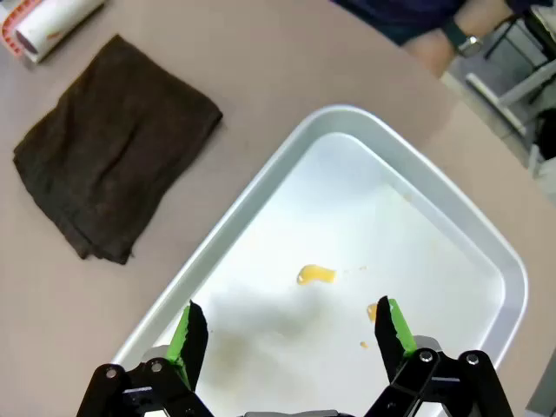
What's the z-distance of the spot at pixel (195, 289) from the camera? Approx. 9.1 inches
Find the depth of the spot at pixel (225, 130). Approx. 10.3 inches
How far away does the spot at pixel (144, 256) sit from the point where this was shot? Approx. 9.3 inches
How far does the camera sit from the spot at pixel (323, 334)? Approx. 9.5 inches
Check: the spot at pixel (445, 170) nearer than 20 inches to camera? Yes
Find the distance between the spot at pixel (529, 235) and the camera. Approx. 11.5 inches
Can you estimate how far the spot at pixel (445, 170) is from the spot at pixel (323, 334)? Approx. 7.8 inches
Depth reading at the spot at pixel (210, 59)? Approx. 10.7 inches
